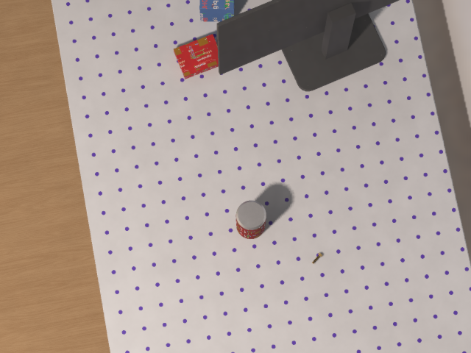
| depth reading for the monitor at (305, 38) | 11.3 feet |
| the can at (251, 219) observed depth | 11.1 feet |
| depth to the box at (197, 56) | 11.7 feet |
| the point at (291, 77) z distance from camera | 11.8 feet |
